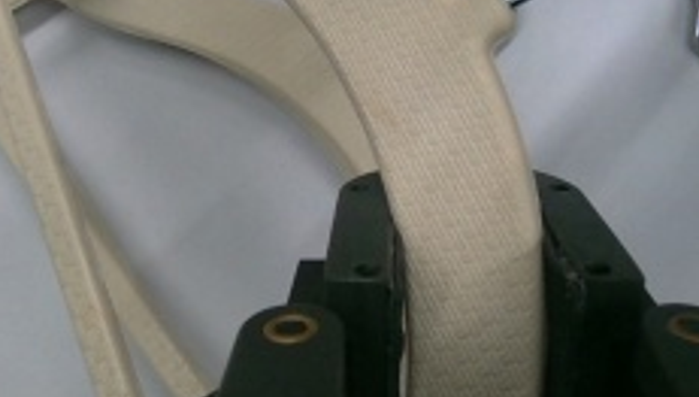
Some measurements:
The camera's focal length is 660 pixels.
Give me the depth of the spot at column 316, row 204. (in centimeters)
13.9
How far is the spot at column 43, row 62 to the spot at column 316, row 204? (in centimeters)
7.1
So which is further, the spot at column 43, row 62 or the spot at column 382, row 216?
spot at column 43, row 62
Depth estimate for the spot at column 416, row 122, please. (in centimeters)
7.5
